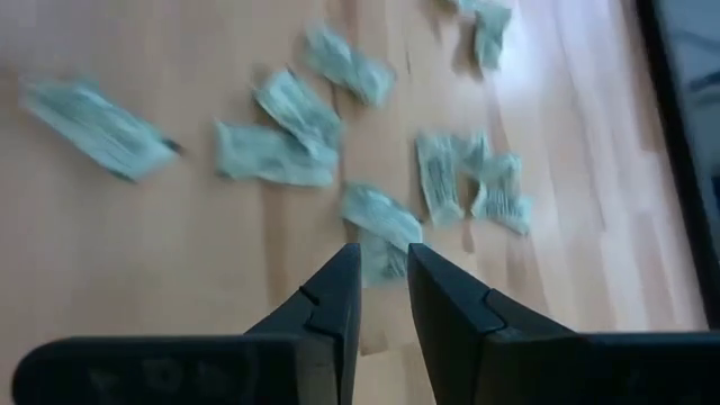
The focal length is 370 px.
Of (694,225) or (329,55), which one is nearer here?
(329,55)

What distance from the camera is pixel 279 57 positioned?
0.195m

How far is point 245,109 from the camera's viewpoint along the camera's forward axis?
0.600 ft

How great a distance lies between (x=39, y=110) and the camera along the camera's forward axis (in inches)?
5.48

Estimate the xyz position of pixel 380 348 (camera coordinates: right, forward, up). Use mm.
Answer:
(13, 192, -77)

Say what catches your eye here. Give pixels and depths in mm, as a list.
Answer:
- loose sachets [297, 108]: 191 mm

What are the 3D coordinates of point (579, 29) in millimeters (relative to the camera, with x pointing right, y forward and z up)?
(203, 330, 155)

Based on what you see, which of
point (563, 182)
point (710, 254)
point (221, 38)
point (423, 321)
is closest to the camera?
point (423, 321)

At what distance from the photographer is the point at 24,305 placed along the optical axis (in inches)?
5.27

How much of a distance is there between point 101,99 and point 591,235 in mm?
327

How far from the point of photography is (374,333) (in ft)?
0.631

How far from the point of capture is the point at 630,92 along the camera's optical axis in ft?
1.151

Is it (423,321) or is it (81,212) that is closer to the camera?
(423,321)

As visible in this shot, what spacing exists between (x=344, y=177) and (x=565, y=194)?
0.608ft

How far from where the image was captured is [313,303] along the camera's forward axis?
6.9 centimetres

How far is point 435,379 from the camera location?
8.3 centimetres

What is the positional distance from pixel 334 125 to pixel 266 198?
0.054 metres

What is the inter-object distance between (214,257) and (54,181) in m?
0.068
